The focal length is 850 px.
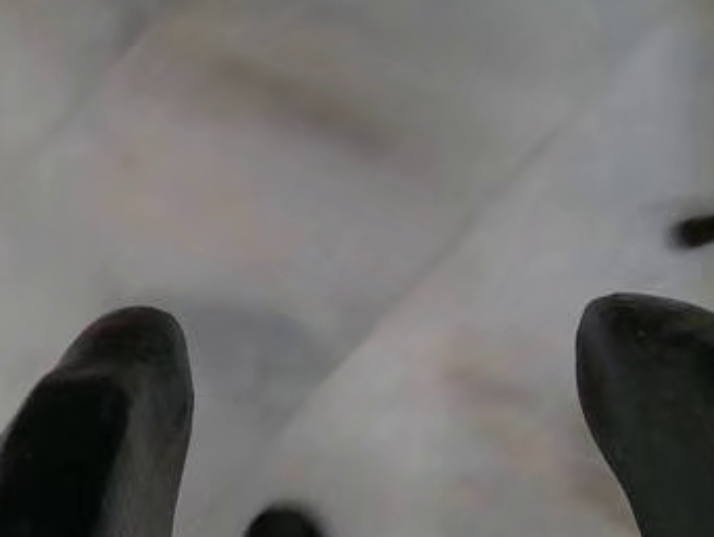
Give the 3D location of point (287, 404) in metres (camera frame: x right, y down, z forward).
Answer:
(-0.053, 0.102, 0.625)

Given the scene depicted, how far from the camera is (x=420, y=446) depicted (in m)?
0.616

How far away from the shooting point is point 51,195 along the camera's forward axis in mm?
684

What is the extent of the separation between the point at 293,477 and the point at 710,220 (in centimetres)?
36.8

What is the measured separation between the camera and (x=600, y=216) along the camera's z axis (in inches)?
26.56

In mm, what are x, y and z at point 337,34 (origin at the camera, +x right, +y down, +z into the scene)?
(-19, -204, 739)

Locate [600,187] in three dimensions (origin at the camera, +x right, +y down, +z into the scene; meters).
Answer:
(0.193, -0.064, 0.686)

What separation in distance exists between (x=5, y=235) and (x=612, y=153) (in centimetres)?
50.2

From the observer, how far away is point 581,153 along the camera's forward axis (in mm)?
699

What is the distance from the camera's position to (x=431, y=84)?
2.363 ft

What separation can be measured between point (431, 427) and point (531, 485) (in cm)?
8.1

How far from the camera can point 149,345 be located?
0.273 ft

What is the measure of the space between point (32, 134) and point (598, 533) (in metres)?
0.551

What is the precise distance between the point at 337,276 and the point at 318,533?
0.191m

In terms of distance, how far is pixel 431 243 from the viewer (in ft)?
2.166

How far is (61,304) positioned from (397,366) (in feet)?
0.871

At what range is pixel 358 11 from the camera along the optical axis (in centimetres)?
75.1

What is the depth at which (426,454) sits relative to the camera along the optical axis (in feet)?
2.018
